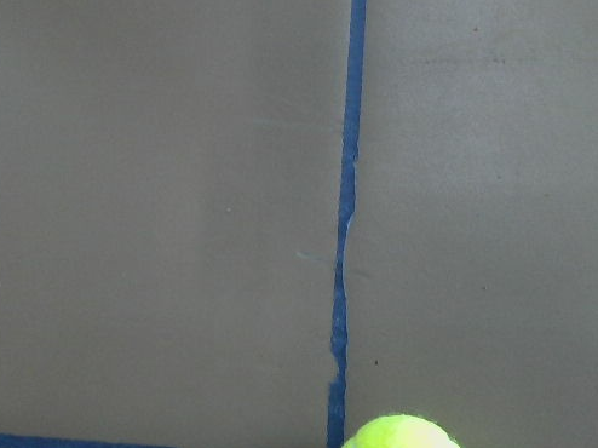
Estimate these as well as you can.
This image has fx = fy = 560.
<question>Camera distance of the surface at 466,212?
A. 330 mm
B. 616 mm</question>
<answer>A</answer>
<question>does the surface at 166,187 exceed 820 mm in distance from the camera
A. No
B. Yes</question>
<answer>A</answer>
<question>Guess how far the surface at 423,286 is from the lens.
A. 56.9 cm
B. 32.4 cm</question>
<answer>B</answer>
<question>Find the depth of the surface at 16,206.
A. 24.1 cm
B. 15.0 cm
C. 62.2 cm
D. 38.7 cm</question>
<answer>D</answer>
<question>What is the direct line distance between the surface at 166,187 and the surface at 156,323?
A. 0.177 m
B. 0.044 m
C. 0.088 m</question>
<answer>C</answer>
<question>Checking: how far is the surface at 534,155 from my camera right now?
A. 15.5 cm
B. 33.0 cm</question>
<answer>B</answer>
